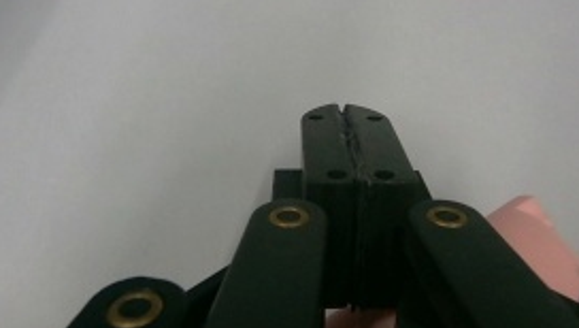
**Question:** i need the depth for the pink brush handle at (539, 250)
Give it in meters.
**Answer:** 0.086 m.

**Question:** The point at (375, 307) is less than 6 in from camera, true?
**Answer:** yes

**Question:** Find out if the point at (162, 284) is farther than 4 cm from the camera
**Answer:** yes

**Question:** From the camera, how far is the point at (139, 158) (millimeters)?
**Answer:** I'd say 126 mm.

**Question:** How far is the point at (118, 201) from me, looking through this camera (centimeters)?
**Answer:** Depth: 12.3 cm.

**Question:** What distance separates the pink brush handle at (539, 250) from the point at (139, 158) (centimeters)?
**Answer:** About 9.9 cm.

